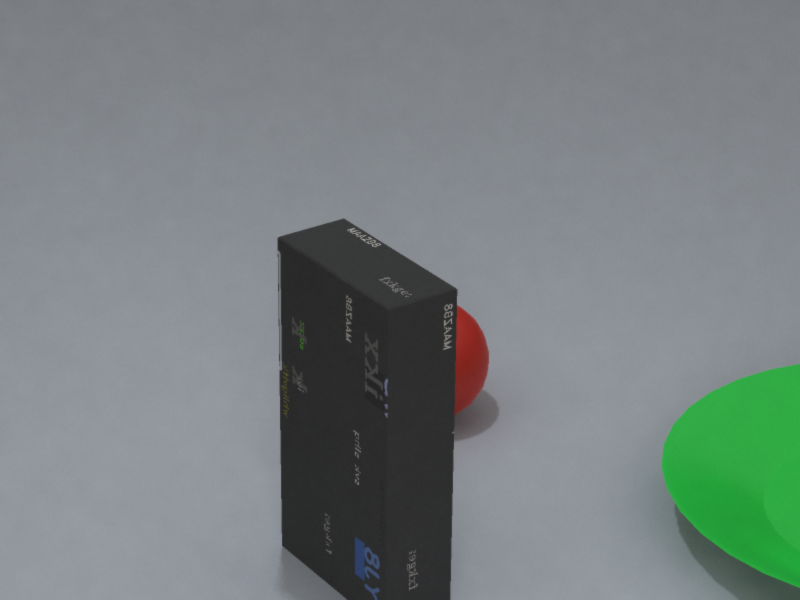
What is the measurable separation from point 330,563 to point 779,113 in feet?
2.231

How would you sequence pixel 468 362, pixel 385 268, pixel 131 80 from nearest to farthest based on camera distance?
pixel 385 268, pixel 468 362, pixel 131 80

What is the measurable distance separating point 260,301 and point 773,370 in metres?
0.314

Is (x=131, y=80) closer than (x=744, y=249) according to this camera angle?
No

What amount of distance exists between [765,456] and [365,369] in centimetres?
28.1

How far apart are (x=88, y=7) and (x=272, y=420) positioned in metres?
0.676

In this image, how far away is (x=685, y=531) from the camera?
1.210m

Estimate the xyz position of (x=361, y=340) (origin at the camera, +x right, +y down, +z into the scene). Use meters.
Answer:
(-0.017, 0.018, 1.078)

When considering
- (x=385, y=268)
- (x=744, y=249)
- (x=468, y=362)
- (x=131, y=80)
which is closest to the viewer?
(x=385, y=268)

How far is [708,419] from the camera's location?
1271mm

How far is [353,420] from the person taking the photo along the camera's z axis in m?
1.102

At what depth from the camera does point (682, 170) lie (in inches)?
63.61

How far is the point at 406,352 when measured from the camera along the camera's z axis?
1.068 meters

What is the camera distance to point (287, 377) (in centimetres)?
114.4

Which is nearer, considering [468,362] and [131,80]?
[468,362]

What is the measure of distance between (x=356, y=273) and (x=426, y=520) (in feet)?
0.403

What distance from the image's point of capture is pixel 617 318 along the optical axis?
1.420m

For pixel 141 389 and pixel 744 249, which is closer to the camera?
pixel 141 389

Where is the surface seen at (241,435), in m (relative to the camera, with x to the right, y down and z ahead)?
(-0.085, 0.073, 1.292)

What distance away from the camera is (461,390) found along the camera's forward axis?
1.279 metres

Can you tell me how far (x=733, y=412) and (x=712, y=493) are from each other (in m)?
0.079

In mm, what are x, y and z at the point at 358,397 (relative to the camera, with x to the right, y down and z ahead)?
(-19, 44, 1093)

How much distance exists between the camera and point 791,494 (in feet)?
4.053
